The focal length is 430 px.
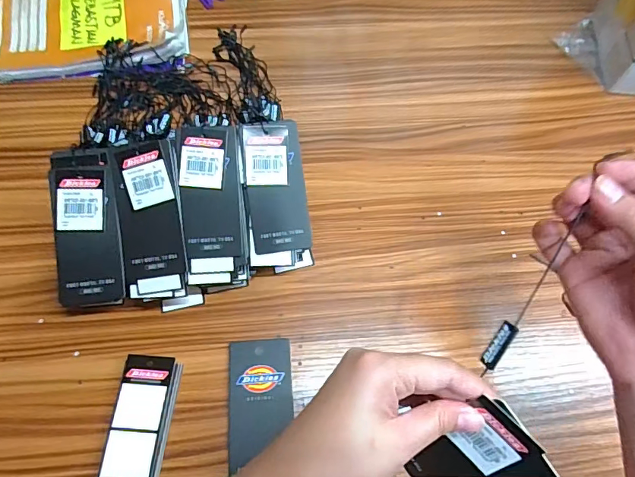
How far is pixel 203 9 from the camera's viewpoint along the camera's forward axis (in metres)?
0.523

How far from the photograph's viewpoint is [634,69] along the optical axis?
1.475 ft

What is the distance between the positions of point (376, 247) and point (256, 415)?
0.576 ft

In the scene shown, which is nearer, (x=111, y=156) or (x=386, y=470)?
(x=386, y=470)

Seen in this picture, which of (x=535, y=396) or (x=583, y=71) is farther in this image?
(x=583, y=71)

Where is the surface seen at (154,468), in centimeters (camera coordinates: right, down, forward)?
(-11.7, 16.5, 31.1)

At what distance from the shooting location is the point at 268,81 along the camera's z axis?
0.477 metres

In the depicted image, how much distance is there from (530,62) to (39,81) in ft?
1.804

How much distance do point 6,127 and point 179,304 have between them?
0.947ft

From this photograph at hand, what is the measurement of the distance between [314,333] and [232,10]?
0.402 meters

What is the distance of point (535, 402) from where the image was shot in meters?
0.348

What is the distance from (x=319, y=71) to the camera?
483 mm

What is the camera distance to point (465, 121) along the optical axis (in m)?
0.465

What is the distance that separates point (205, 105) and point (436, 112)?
248 mm

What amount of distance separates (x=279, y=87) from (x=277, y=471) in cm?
38.1

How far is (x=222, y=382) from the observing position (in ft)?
1.138

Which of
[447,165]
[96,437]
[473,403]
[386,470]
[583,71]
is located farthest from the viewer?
[583,71]

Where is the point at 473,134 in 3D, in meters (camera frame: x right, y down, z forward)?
(0.165, -0.110, 0.459)

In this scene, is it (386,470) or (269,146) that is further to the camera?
(269,146)

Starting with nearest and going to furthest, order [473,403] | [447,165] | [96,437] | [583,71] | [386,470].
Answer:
[386,470]
[473,403]
[96,437]
[447,165]
[583,71]

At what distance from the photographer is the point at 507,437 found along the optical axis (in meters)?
0.225

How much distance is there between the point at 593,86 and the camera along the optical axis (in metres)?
0.480

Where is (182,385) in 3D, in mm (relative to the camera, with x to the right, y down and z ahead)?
(-107, 117, 344)
